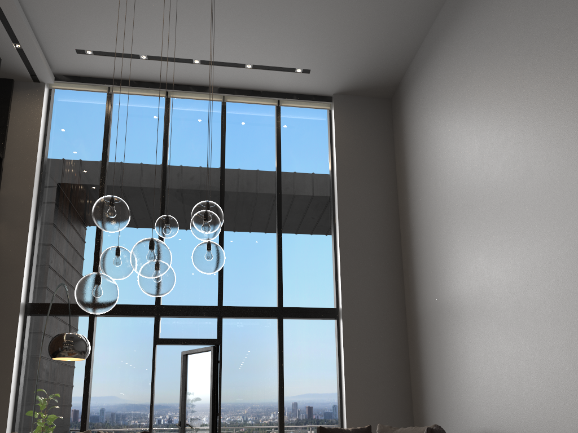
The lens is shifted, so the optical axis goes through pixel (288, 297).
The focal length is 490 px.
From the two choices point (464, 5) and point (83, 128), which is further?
point (83, 128)

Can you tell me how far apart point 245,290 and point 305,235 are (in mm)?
1262

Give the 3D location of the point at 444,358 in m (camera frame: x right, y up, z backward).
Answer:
(1.87, -0.74, -5.94)

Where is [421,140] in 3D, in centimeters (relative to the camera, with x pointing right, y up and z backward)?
(181, 213, -672)

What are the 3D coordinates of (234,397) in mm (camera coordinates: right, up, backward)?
(-750, -1383, -6800)

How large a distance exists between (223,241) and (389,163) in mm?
2863

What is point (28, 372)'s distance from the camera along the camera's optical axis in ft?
21.3

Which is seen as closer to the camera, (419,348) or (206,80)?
(419,348)

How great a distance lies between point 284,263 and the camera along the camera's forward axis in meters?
7.35

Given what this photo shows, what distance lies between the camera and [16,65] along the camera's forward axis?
6.80 m

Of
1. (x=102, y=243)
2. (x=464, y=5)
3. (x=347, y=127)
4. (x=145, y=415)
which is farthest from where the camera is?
(x=347, y=127)

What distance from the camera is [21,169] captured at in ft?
22.4

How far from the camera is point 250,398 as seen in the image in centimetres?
683

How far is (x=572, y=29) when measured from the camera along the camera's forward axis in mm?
3880

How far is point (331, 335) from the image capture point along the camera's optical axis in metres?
7.20

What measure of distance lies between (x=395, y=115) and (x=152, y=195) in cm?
395

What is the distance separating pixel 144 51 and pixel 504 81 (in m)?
4.78

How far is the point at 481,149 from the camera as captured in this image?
205 inches

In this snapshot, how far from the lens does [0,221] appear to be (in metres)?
6.62

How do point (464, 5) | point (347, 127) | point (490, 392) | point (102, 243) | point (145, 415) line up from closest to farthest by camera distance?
point (490, 392), point (464, 5), point (145, 415), point (102, 243), point (347, 127)

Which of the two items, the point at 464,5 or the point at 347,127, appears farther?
the point at 347,127

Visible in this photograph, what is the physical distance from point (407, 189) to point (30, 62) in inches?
217

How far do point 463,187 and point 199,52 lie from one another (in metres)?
4.10
